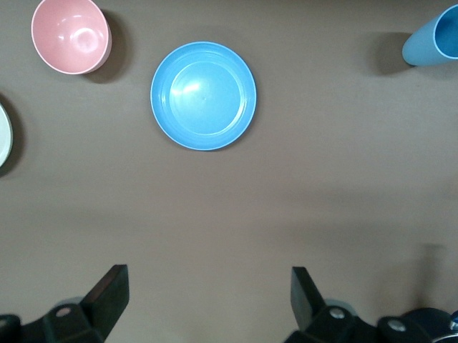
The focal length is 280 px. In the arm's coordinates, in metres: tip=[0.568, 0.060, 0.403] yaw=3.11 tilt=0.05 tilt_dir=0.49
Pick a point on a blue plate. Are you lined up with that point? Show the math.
Blue plate: at (202, 87)
Spot straight below the gripper: (231, 174)
Offset right in the picture ≈ -0.052 m
Offset up in the picture ≈ 0.170 m
Picture right, in the arm's axes = (cos(yaw), sin(yaw)) = (cos(3.11), sin(3.11)) = (-1.000, 0.032)
Picture up, in the arm's axes = (-sin(yaw), cos(yaw)) = (-0.032, -1.000)
Move = offset right * picture right + offset up * picture up = -0.052 * (-1.000, 0.032) + 0.170 * (-0.032, -1.000) = (0.047, -0.172) m
Goal = tip + move = (0.568, 0.060) + (0.047, -0.172) = (0.615, -0.112) m
Distance to move = sqrt(0.047^2 + (-0.172)^2) = 0.178 m
Lined up (within 0.02 m)? 0.178 >= 0.02, so no
